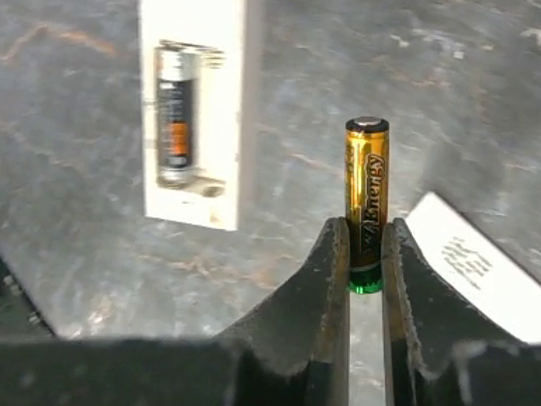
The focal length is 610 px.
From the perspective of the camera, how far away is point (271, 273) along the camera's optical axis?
1.151 ft

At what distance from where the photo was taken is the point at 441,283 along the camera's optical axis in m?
0.098

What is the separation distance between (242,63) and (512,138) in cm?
16.5

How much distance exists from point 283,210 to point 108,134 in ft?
0.467

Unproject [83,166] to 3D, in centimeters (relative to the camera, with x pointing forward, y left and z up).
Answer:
(43.0, 12.2, 2.5)

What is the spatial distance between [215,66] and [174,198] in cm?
4.6

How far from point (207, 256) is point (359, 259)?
239mm

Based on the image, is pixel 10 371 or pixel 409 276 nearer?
pixel 10 371

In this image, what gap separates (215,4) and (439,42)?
0.173 m

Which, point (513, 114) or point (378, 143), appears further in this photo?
point (513, 114)

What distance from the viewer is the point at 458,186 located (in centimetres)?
29.6

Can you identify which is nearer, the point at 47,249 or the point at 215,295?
the point at 215,295

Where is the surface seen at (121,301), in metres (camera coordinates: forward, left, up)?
(0.408, 0.091, -0.061)

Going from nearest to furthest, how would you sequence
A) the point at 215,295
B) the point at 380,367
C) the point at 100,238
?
1. the point at 380,367
2. the point at 215,295
3. the point at 100,238

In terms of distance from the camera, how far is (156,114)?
0.615ft

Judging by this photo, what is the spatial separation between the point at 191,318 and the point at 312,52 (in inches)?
6.77

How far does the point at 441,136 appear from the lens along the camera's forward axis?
0.988ft

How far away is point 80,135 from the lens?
434 mm

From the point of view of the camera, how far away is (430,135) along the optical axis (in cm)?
30.4

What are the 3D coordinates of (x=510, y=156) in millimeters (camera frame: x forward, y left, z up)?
(282, -117, 22)

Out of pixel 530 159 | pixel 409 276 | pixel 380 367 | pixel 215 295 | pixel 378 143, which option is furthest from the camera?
pixel 215 295

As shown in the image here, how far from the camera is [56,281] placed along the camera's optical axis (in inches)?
17.23

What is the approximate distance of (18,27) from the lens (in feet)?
1.548
